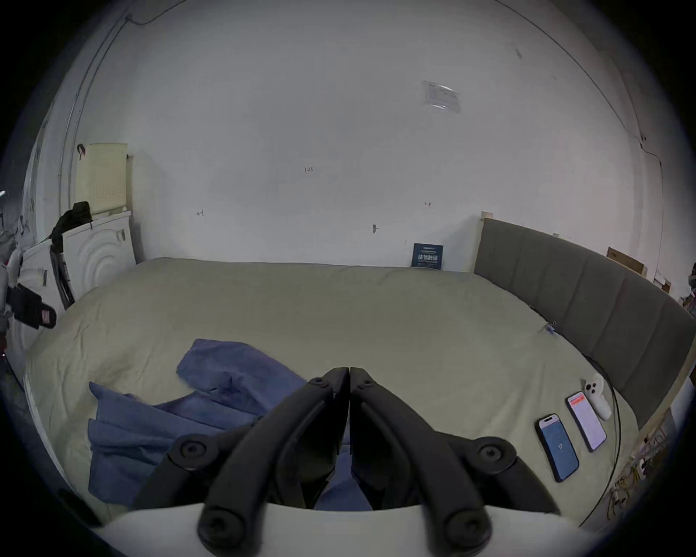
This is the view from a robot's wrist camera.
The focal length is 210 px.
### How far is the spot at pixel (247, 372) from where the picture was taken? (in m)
It's 0.314 metres away.

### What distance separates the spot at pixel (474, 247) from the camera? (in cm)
104.5 centimetres or so.

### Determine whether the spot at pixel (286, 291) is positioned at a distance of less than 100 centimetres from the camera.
Yes

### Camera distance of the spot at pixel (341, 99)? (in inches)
The depth is 29.9 inches.

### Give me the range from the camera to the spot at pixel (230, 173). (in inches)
Roughly 34.2 inches.

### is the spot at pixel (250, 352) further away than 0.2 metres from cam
Yes

